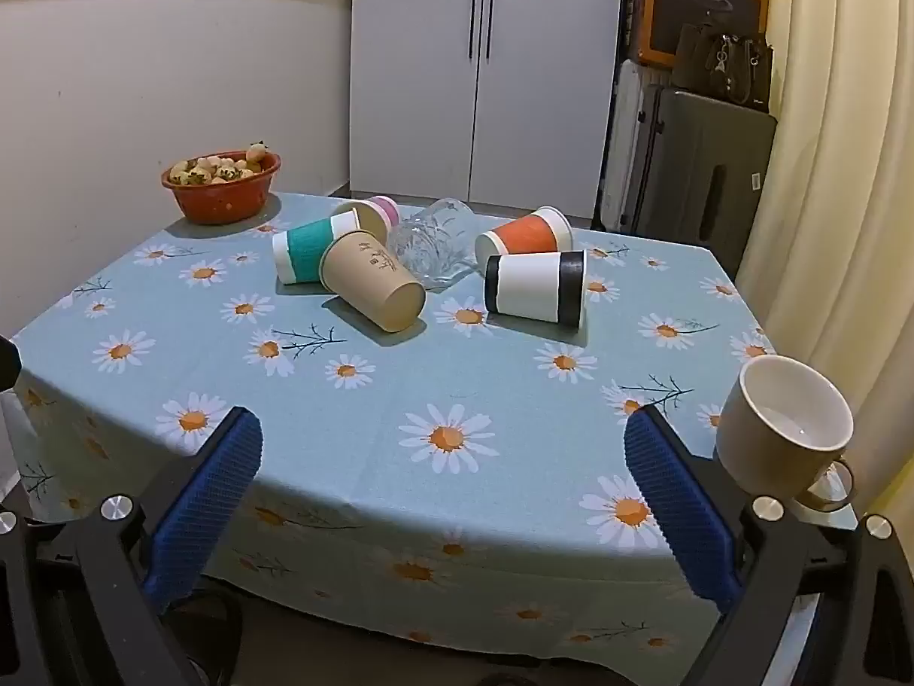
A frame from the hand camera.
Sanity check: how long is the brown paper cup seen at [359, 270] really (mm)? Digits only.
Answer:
104
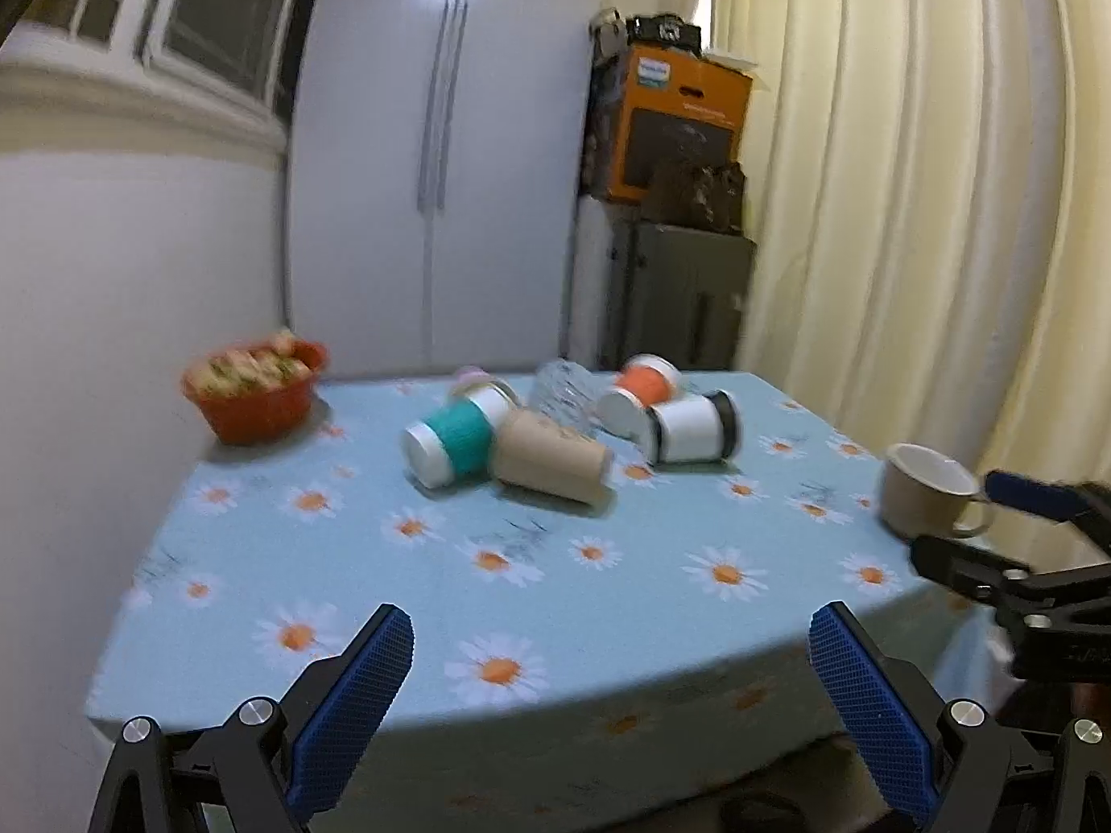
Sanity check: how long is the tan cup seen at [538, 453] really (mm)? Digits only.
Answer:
95
